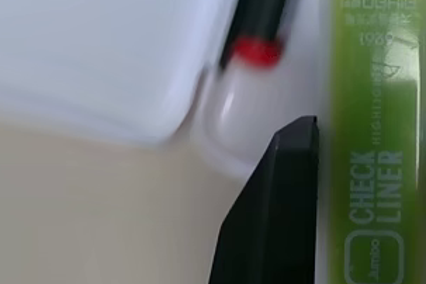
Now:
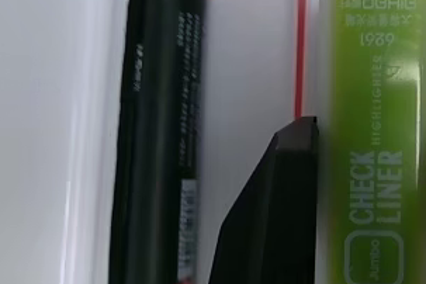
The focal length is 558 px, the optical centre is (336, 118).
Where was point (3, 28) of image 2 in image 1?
out of view
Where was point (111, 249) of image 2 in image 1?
[237, 1]
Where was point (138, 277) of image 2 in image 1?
[254, 20]
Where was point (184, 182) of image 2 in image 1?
out of view
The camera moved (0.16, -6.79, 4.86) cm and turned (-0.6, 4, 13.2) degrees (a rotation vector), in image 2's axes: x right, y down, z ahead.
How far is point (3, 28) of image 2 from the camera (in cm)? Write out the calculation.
Match in image 1: out of view, so can't triangulate
Depth by eye ~ 13.5 cm
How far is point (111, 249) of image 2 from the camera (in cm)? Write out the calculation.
Match in image 1: (237, 1)
Lens distortion: small
Corrected for the turn = (237, 1) rotated by (0.6, -4, -13.2) degrees = (171, 24)
Shift in y = 24 - 249 = -225 px
Pixels from centre = 24 - 118 = -94 px
Depth = (focal length * move down - pixels from centre * move ahead) / shift = (558 * (-6.79) - (-94) * 4.86) / (-225) = (-3788.82 - (-456.84)) / (-225) = -3331.98 / (-225) = 14.8 cm
